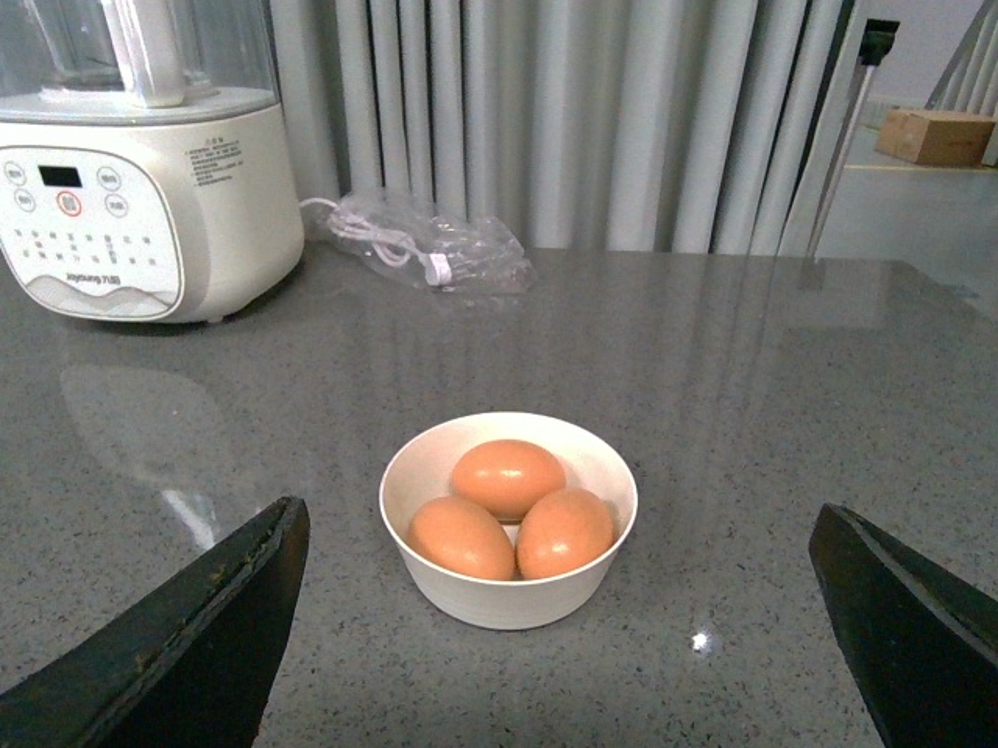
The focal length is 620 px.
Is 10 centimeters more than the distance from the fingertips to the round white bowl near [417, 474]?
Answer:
No.
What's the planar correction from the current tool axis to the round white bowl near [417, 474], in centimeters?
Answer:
It's 5.1 centimeters left and 12.9 centimeters down.
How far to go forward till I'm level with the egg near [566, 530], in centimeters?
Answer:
About 12.2 centimeters, forward only.
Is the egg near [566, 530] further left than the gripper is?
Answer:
No.
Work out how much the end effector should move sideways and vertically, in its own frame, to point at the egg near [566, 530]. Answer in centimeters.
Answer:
You'd move 2.0 centimeters right and 11.8 centimeters down.
